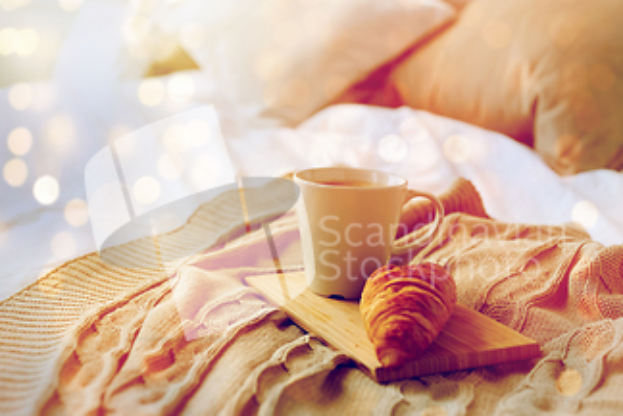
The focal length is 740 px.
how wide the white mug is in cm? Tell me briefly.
Approximately 10.0 centimeters.

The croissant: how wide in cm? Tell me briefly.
Best guess: 7.6 centimeters.

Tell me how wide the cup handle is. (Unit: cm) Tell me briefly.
Just about 3.8 centimeters.

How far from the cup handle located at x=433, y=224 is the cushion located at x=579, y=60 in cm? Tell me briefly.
It's about 46.0 centimeters.

